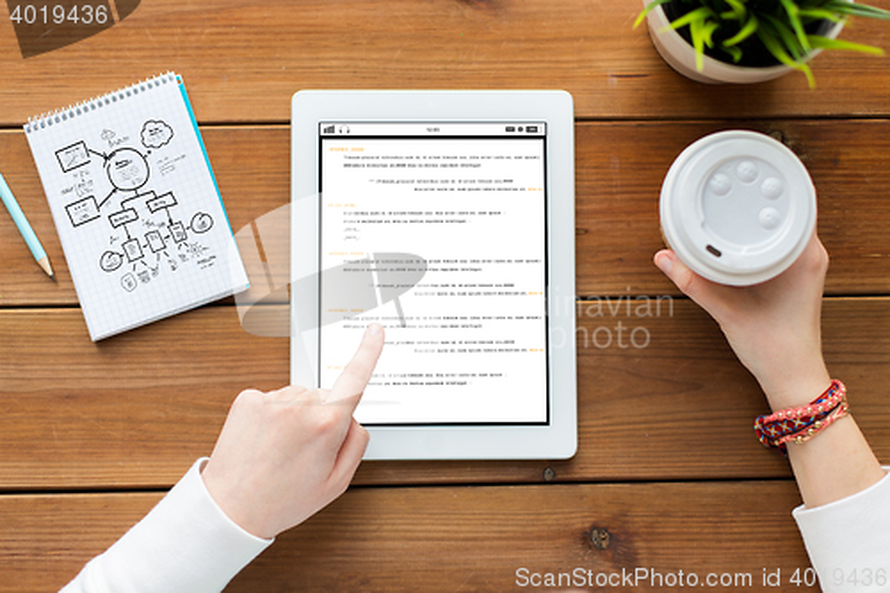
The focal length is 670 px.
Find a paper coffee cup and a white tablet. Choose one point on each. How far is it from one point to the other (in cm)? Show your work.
Paper coffee cup: pixel (737, 207), depth ≈ 38.4 cm
White tablet: pixel (440, 266), depth ≈ 43.4 cm
Offset in the image plane ≈ 17.3 cm
Depth offset = 43.4 − 38.4 = 5.0 cm
Total distance = √(offset in the image plane² + depth offset²) = √(17.3² + 5.0²) = 18.0 cm
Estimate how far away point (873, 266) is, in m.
0.45
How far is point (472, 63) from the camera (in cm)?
45.5
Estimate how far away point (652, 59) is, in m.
0.46
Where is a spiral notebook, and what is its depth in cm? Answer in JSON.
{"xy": [136, 205], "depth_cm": 44.5}
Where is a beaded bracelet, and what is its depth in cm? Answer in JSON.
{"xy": [803, 419], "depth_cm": 41.4}
